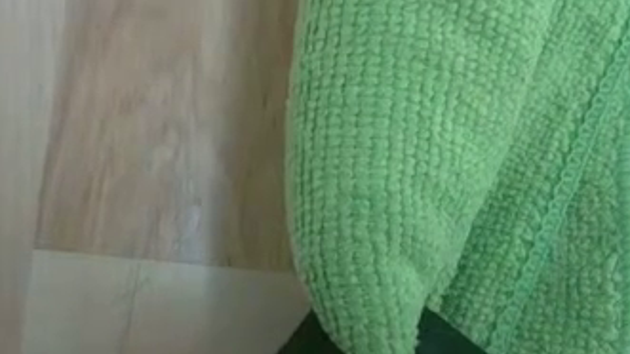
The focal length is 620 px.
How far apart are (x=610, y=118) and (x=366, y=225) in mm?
64

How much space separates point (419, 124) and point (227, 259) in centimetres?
3.6

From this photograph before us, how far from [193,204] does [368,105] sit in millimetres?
31

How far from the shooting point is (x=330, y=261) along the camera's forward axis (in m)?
0.089

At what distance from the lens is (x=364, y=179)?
9.3 centimetres

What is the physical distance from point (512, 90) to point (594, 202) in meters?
0.034

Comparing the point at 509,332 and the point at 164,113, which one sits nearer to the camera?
the point at 164,113

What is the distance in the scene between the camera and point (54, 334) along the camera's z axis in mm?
85

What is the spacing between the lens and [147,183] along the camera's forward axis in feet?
0.299

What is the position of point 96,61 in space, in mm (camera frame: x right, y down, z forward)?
(-31, -16, 89)

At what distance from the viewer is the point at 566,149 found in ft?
0.400

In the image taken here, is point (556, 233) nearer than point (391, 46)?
No

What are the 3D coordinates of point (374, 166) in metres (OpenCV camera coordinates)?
(0.009, -0.001, 0.093)

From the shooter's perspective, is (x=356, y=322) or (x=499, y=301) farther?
(x=499, y=301)

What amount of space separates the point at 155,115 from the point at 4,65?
21 millimetres

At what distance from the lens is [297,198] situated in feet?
0.304

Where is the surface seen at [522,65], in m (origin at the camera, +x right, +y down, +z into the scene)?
(0.035, -0.019, 0.107)

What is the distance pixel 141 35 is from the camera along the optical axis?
3.61 inches

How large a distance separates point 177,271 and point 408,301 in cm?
3.5

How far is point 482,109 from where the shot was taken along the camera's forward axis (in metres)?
0.103

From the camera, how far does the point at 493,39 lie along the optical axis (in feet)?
0.342
